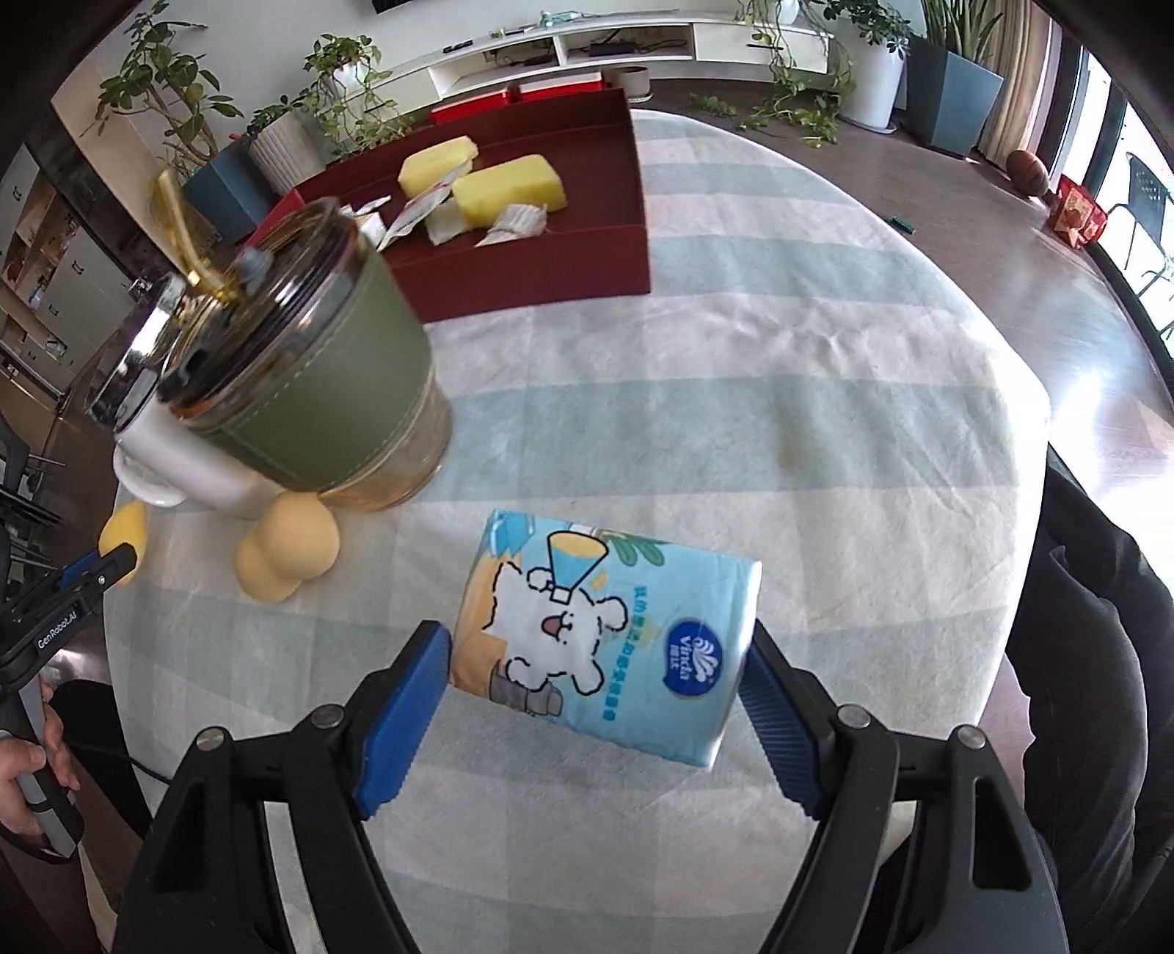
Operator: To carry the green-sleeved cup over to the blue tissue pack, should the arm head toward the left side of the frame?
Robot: no
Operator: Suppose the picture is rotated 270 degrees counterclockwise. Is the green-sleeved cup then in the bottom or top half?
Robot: top
